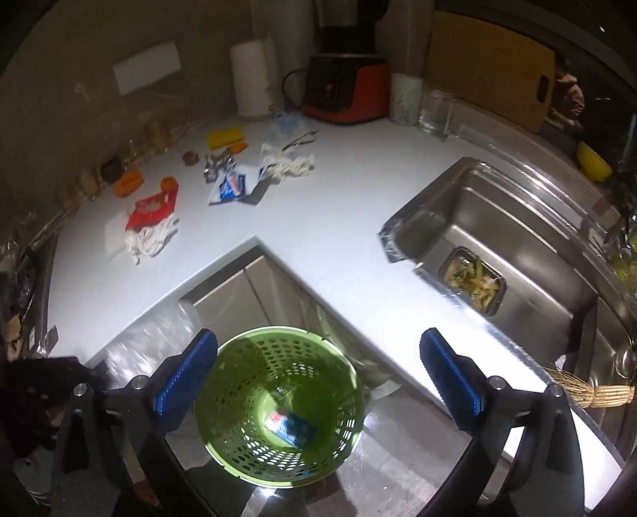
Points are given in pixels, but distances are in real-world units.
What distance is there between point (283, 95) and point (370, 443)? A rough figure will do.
I'd say 122cm.
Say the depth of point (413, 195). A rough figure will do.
Looks like 35cm.
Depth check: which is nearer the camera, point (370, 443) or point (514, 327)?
It's point (514, 327).
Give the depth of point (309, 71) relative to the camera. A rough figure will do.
Approximately 50cm.
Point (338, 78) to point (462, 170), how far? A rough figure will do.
Around 35cm.
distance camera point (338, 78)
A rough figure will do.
Approximately 46cm.
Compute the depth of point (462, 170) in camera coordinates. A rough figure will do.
42cm or so.
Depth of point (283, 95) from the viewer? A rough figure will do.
Its depth is about 60cm.
